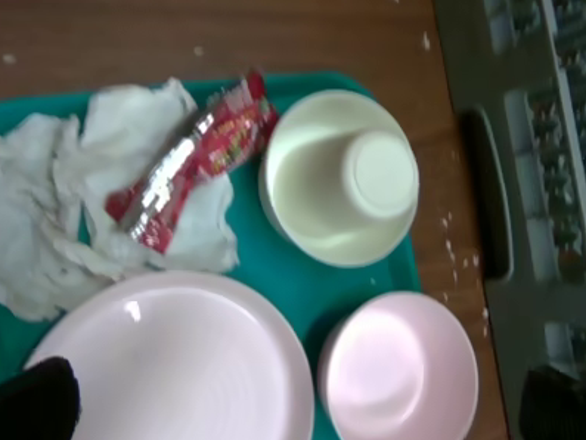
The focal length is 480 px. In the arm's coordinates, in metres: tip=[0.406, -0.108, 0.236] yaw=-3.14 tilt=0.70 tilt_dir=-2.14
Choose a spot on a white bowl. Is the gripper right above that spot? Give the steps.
White bowl: pixel (340, 167)
Spot straight below the gripper: (149, 305)
Gap right in the image ≈ 0.098 m
Gap up in the image ≈ 0.084 m
Image right, in the arm's axes = (cos(yaw), sin(yaw)) = (cos(-3.14), sin(-3.14)) = (-1.000, -0.002)
Image up, in the arm's axes = (-sin(yaw), cos(yaw)) = (0.002, -1.000)
Move = gap right × image right + gap up × image up = 0.098 × (-1.000, -0.002) + 0.084 × (0.002, -1.000) = (-0.098, -0.084) m
Goal = tip + move = (0.406, -0.108) + (-0.098, -0.084) = (0.308, -0.192) m
Distance to move = √((-0.098)² + (-0.084)²) = 0.129 m
Lined up (within 0.02 m)? 0.129 ≥ 0.02, so no
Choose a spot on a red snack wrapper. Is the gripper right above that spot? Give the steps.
Red snack wrapper: pixel (226, 133)
Spot straight below the gripper: (149, 305)
Gap right in the image ≈ 0.040 m
Gap up in the image ≈ 0.109 m
Image right, in the arm's axes = (cos(yaw), sin(yaw)) = (cos(-3.14), sin(-3.14)) = (-1.000, -0.002)
Image up, in the arm's axes = (-sin(yaw), cos(yaw)) = (0.002, -1.000)
Move = gap right × image right + gap up × image up = 0.040 × (-1.000, -0.002) + 0.109 × (0.002, -1.000) = (-0.040, -0.109) m
Goal = tip + move = (0.406, -0.108) + (-0.040, -0.109) = (0.366, -0.217) m
Distance to move = √((-0.040)² + (-0.109)²) = 0.116 m
Lined up (within 0.02 m)? 0.116 ≥ 0.02, so no
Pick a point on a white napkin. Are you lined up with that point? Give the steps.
White napkin: pixel (9, 192)
Spot straight below the gripper: (149, 305)
Gap right in the image ≈ -0.079 m
Gap up in the image ≈ 0.063 m
Image right, in the arm's axes = (cos(yaw), sin(yaw)) = (cos(-3.14), sin(-3.14)) = (-1.000, -0.002)
Image up, in the arm's axes = (-sin(yaw), cos(yaw)) = (0.002, -1.000)
Move = gap right × image right + gap up × image up = -0.079 × (-1.000, -0.002) + 0.063 × (0.002, -1.000) = (0.079, -0.063) m
Goal = tip + move = (0.406, -0.108) + (0.079, -0.063) = (0.485, -0.171) m
Distance to move = √(0.079² + (-0.063)²) = 0.101 m
Lined up (within 0.02 m)? 0.101 ≥ 0.02, so no
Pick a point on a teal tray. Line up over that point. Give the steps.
Teal tray: pixel (2, 338)
Spot straight below the gripper: (149, 305)
Gap right in the image ≈ -0.080 m
Gap up in the image ≈ -0.019 m
Image right, in the arm's axes = (cos(yaw), sin(yaw)) = (cos(-3.14), sin(-3.14)) = (-1.000, -0.002)
Image up, in the arm's axes = (-sin(yaw), cos(yaw)) = (0.002, -1.000)
Move = gap right × image right + gap up × image up = -0.080 × (-1.000, -0.002) + (-0.019) × (0.002, -1.000) = (0.080, 0.019) m
Goal = tip + move = (0.406, -0.108) + (0.080, 0.019) = (0.486, -0.089) m
Distance to move = √(0.080² + 0.019²) = 0.082 m
Lined up before the move (within 0.02 m)? 0.082 ≥ 0.02, so no
